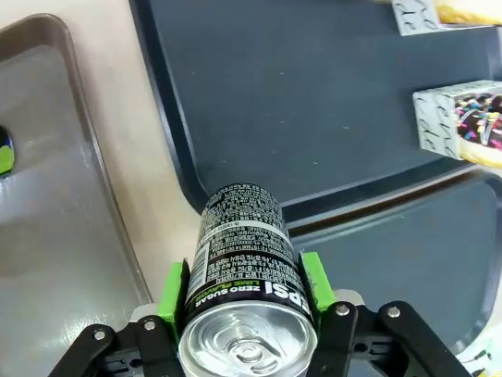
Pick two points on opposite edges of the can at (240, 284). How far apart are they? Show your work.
True size ≈ 4.6 cm
Edge pixels: (188, 286), (308, 282)
Size in pixels = √((308 − 188)² + (286 − 282)²) = 120 px
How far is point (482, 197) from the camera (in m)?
0.29
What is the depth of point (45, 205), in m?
0.26
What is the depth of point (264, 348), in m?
0.10
